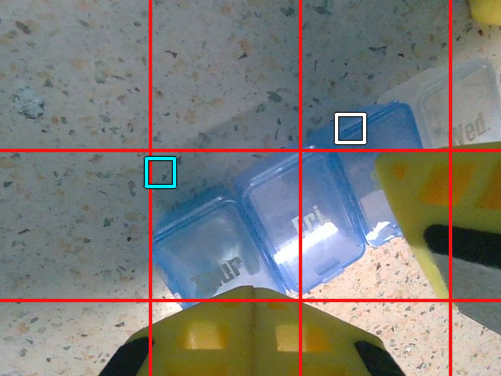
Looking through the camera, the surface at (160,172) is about 10.2 centimetres away.
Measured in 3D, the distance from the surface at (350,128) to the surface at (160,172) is 6.0 centimetres.
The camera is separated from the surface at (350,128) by 9.6 centimetres.
